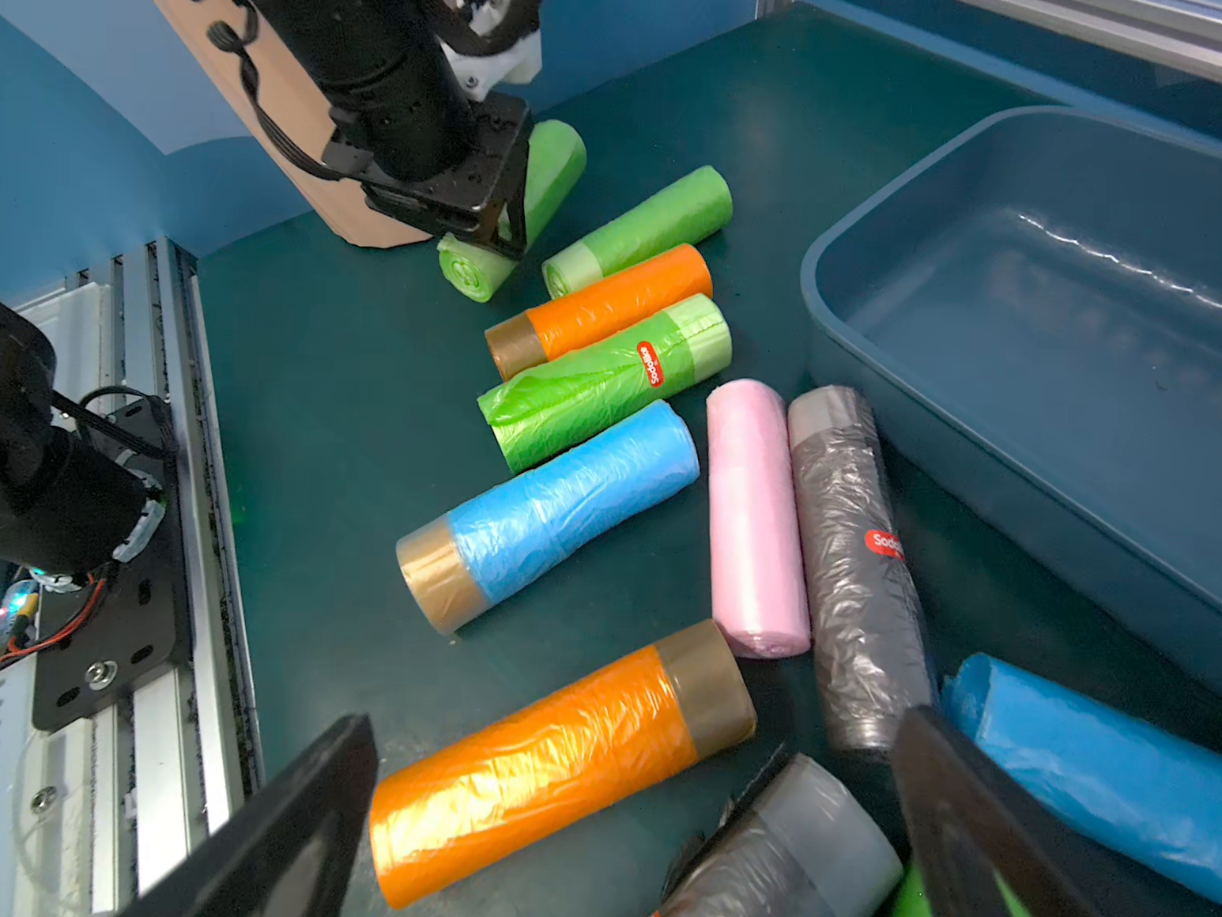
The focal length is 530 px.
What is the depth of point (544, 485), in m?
0.267
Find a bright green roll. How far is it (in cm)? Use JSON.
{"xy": [562, 400], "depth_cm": 29.6}
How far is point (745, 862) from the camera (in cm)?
17.9
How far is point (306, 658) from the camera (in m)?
0.279
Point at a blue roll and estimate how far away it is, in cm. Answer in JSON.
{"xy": [1184, 818], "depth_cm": 17.4}
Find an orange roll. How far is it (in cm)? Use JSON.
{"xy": [599, 311], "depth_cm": 33.7}
